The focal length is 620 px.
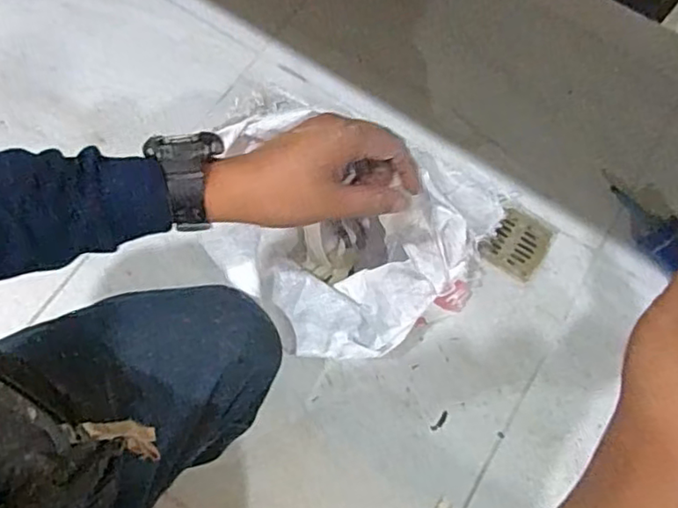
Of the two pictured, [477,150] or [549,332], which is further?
[477,150]

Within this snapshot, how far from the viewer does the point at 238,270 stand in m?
0.640

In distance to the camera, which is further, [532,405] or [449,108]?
[449,108]

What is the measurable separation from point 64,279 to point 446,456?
1.848 feet

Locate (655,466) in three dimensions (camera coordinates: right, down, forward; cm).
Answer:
(12.9, 8.7, 25.4)

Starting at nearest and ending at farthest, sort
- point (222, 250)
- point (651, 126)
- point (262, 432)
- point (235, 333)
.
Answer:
point (235, 333) < point (222, 250) < point (262, 432) < point (651, 126)

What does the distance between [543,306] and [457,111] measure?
0.339 metres

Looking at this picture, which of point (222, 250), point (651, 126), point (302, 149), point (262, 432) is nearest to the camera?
point (302, 149)

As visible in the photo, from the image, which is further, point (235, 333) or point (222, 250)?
point (222, 250)

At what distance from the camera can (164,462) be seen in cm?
50.0

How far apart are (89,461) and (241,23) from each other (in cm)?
83.9

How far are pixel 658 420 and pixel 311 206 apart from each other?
0.254 meters

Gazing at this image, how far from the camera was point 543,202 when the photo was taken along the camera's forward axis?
0.928m

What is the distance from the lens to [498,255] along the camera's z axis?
2.938 ft

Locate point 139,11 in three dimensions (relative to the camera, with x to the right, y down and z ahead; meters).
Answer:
(-0.321, -0.388, 0.990)

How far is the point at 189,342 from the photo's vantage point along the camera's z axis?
54.2 centimetres

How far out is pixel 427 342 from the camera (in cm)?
84.5

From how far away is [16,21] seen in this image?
968mm

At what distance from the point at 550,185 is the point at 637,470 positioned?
74.0cm

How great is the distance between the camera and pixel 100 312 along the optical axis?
557mm

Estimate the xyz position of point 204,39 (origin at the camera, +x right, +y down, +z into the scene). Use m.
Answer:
(-0.217, -0.344, 0.994)

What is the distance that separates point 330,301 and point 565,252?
39.2 centimetres

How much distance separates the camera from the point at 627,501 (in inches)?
9.89
